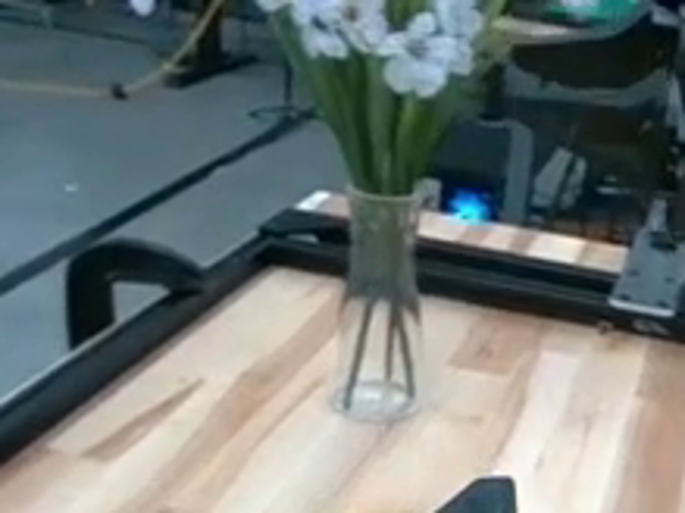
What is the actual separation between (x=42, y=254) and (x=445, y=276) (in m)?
2.458

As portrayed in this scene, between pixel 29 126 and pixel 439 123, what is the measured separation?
12.653ft

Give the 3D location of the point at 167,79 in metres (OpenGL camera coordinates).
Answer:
(-0.750, 0.786, -4.977)

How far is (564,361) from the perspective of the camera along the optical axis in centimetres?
71.8

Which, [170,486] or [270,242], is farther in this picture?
[270,242]

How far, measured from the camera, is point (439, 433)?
625mm

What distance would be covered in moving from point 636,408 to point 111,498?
1.081 feet

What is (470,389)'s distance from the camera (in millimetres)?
677

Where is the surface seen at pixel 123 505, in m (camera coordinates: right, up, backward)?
(-0.111, -0.131, -0.557)

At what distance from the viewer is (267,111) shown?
184.05 inches

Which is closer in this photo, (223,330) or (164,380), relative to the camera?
(164,380)

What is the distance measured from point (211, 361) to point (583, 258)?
365mm

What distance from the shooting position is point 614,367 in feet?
2.325

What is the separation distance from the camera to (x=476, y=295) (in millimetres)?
809

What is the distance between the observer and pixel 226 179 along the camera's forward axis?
3.804 metres

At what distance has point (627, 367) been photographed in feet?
2.328

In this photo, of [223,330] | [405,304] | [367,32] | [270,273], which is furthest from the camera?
[270,273]

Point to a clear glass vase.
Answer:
(380,304)
